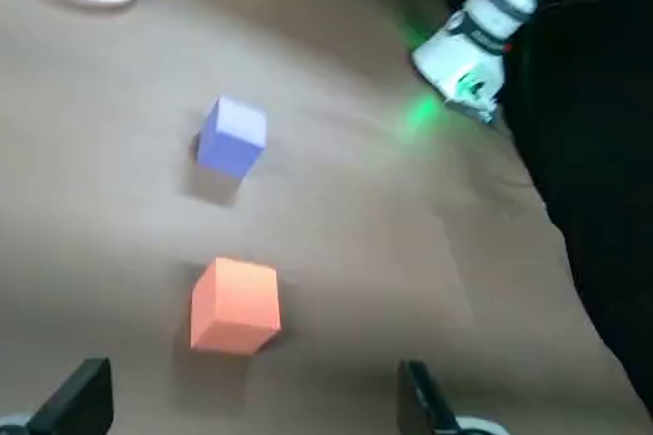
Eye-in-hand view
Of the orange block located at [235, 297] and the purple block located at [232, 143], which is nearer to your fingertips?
It's the orange block.
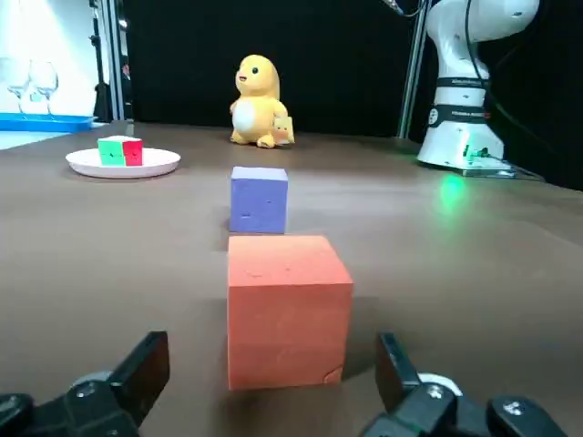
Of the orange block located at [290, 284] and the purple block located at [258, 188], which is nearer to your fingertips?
It's the orange block.
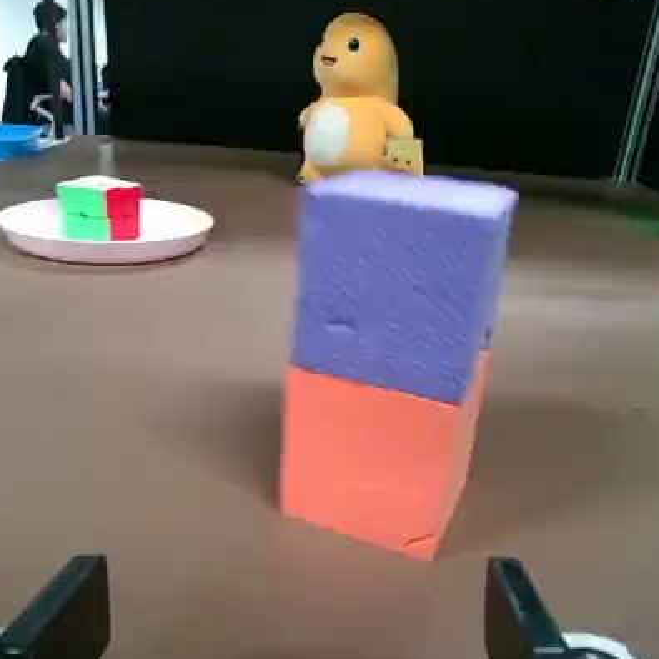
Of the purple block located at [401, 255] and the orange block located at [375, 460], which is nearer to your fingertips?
It's the orange block.
